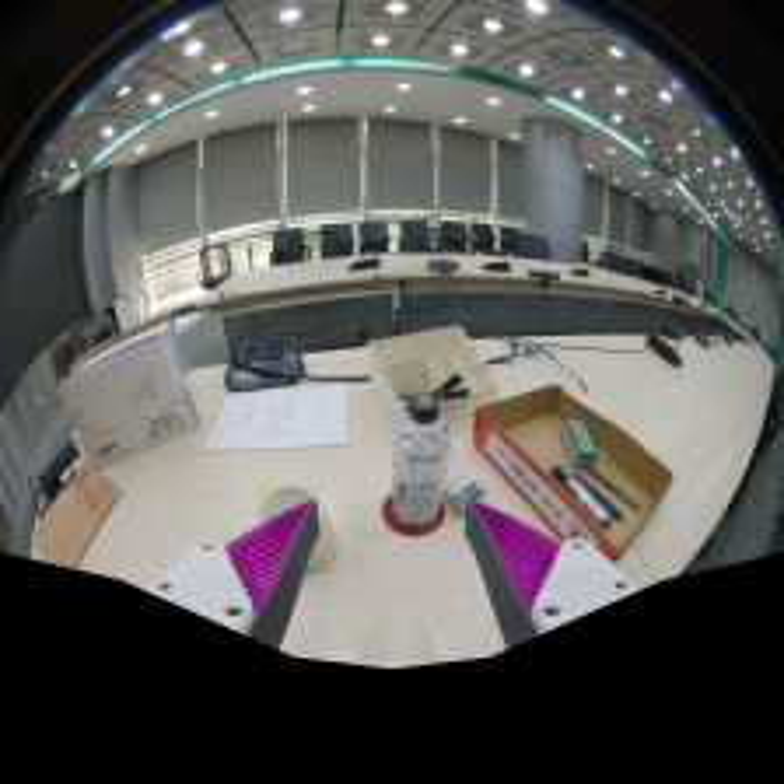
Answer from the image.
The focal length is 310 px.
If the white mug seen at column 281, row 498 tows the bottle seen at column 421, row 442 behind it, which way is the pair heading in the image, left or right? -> left
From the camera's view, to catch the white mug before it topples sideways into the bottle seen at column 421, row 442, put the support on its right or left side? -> right
